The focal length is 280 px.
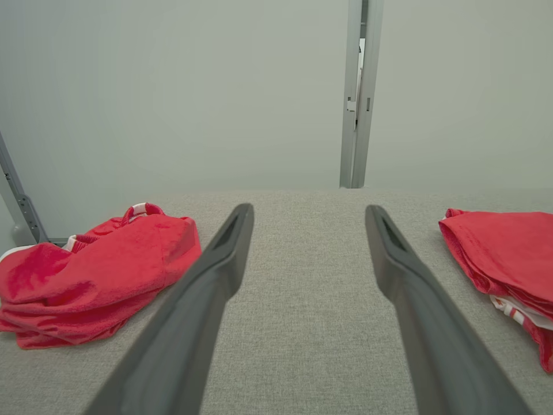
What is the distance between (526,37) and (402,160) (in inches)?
17.14

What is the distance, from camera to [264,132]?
0.793 m

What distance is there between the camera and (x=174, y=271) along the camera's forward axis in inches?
11.85

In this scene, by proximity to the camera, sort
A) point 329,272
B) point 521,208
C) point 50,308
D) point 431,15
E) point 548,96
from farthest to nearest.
1. point 548,96
2. point 431,15
3. point 521,208
4. point 329,272
5. point 50,308

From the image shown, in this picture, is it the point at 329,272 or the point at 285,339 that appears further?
the point at 329,272

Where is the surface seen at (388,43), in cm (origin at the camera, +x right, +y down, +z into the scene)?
(28.2, -41.5, 66.6)

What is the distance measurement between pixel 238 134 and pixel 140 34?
1.101 ft

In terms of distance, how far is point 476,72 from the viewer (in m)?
0.677

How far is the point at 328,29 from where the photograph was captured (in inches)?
26.10

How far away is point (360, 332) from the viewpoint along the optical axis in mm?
250

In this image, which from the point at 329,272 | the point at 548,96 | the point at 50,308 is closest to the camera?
the point at 50,308

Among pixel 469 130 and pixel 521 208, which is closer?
pixel 521 208

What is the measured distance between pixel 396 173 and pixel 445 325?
84.1cm

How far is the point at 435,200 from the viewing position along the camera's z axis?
18.02 inches

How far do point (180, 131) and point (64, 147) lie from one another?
35.0cm

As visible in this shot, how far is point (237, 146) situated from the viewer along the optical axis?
0.815 meters

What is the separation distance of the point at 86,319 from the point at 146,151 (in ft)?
2.203

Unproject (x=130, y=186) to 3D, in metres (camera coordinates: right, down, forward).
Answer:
(-0.448, -0.066, 0.895)

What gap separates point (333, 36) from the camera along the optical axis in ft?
2.200

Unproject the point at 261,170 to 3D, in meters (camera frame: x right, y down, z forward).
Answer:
(-0.045, -0.113, 0.846)

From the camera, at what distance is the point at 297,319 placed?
0.875 feet

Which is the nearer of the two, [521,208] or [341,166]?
[521,208]

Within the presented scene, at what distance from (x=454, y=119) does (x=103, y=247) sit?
85.7 cm
